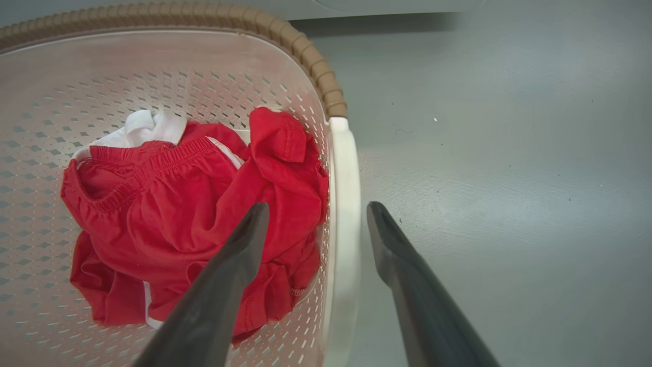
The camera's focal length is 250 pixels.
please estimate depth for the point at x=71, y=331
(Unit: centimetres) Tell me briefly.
The camera sees the point at x=71, y=331 at a depth of 20.5cm.
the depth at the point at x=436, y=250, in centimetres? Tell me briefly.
Relative to the camera, the point at x=436, y=250 sits at a depth of 24.1cm.
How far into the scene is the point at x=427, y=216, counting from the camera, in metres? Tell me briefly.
In camera coordinates, the point at x=427, y=216 has a depth of 0.242m.
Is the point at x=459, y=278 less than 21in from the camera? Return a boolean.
true
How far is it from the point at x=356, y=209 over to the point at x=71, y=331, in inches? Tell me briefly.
A straight line from the point at x=356, y=209 to the point at x=71, y=331 would be 10.9in long.
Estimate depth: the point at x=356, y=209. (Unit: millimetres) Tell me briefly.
The distance between the lens and the point at x=356, y=209 is 100mm.
